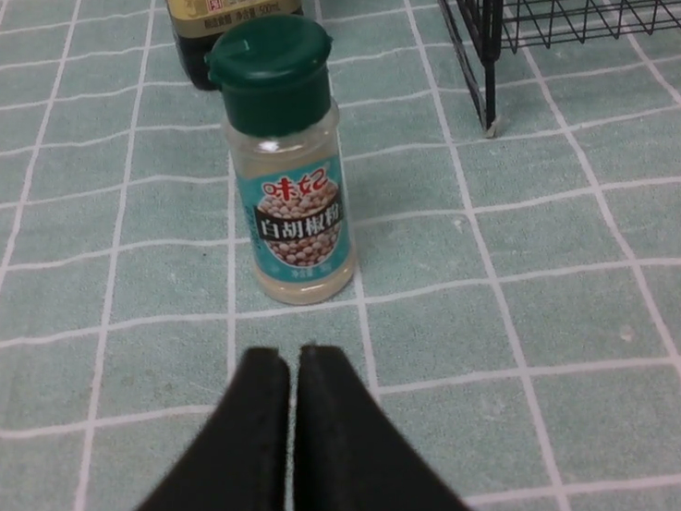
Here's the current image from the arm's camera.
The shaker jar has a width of 3.5 centimetres.
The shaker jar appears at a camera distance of 26.7 centimetres.
